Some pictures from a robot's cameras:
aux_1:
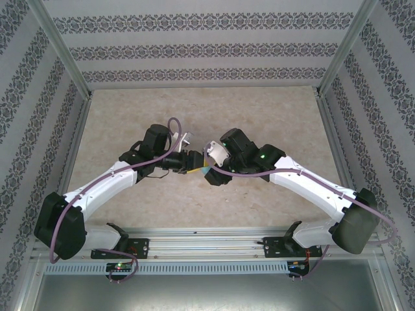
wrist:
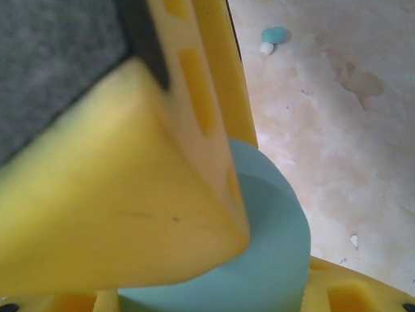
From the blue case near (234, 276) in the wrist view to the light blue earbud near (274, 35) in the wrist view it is 258 millimetres.
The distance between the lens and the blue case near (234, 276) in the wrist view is 60 millimetres.
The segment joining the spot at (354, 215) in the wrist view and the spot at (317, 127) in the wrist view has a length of 77 millimetres.
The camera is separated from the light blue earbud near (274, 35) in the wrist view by 277 millimetres.
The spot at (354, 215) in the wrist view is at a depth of 249 millimetres.
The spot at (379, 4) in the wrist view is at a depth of 274 millimetres.
